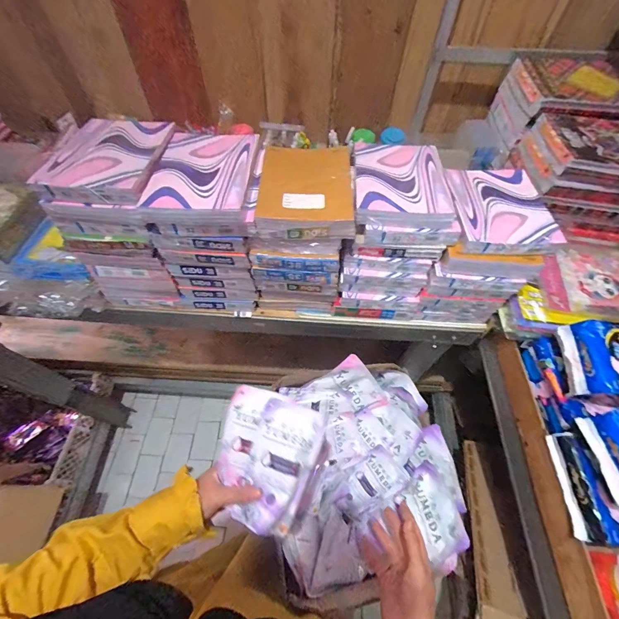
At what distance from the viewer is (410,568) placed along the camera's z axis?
0.380m

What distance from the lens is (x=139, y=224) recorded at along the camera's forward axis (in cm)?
50.0

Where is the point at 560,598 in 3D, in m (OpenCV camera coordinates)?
(0.386, 0.445, 0.476)

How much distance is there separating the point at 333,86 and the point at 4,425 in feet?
5.276

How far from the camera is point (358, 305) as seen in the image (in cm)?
65.8

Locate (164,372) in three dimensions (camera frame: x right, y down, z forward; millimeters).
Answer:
(-558, 241, 1189)

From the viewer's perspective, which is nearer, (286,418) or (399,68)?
(286,418)

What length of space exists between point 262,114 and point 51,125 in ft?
2.128

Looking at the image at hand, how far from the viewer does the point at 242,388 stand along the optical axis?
43.0cm

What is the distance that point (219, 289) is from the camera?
637mm

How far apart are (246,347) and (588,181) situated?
1.075 meters

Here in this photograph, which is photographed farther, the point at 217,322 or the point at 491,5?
the point at 217,322

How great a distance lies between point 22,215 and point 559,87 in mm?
1226

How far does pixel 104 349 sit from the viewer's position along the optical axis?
1.197 meters

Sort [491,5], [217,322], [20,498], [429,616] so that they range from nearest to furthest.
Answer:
[429,616], [491,5], [20,498], [217,322]

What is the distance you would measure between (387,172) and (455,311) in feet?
1.024

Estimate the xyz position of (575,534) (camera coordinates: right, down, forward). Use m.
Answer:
(0.396, 0.335, 0.461)

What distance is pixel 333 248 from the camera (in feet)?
1.757

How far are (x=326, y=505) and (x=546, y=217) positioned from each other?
658mm

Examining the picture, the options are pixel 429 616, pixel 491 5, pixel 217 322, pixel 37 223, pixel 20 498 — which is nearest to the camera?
pixel 429 616

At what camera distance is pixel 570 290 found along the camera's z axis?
0.649 m

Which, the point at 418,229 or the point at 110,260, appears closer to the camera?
the point at 418,229

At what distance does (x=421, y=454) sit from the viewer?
0.574 metres
